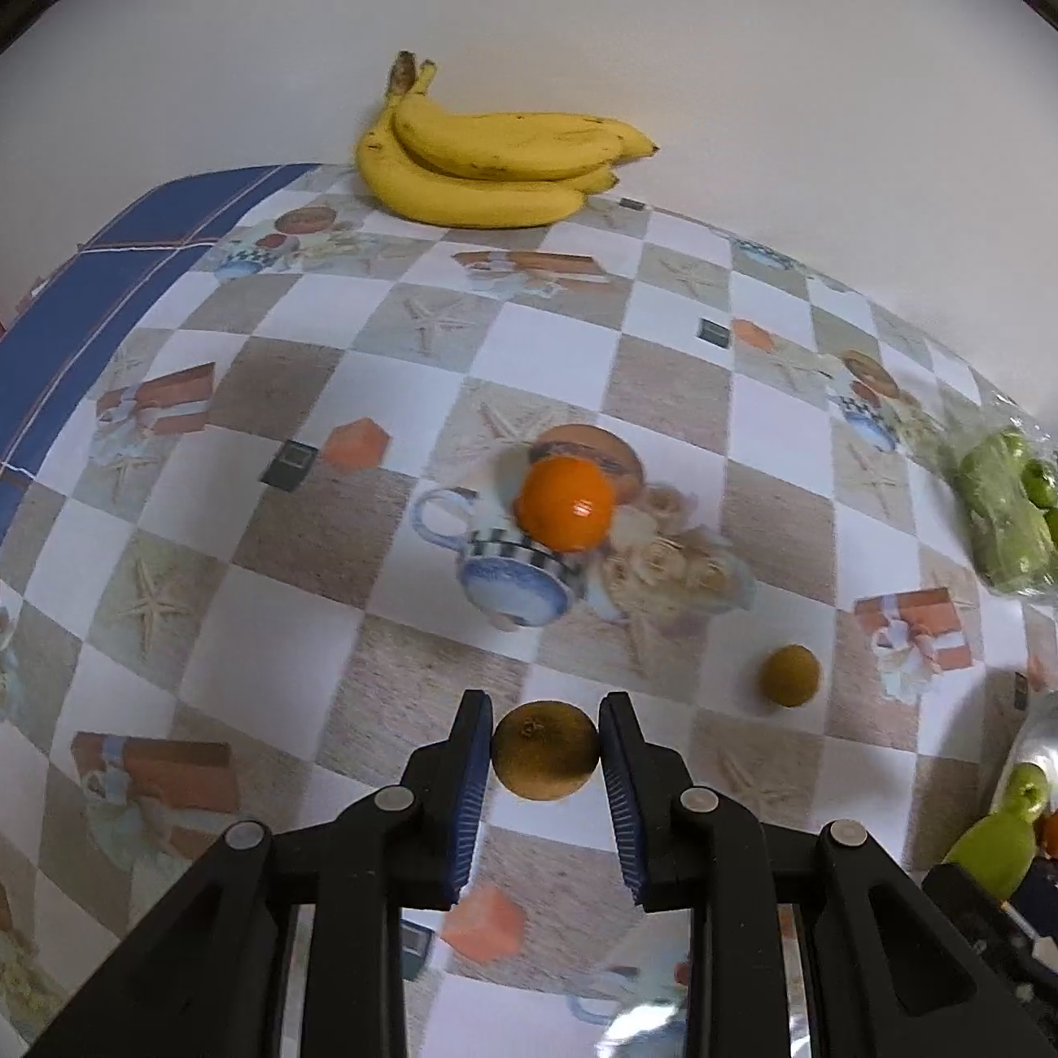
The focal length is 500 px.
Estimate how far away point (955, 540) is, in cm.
23.6
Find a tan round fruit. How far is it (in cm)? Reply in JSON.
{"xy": [546, 744], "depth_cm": 10.9}
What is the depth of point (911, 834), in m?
0.17
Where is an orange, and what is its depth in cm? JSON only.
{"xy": [564, 504], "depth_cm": 17.4}
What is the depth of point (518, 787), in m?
0.11
